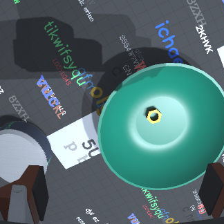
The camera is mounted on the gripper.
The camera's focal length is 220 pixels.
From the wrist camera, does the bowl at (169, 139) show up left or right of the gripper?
right
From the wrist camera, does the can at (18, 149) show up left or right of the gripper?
left
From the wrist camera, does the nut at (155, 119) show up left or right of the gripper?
right
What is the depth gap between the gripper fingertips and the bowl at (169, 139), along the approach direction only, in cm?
15.0
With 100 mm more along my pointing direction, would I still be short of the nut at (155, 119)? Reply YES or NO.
YES
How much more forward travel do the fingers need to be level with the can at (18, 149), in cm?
12.7
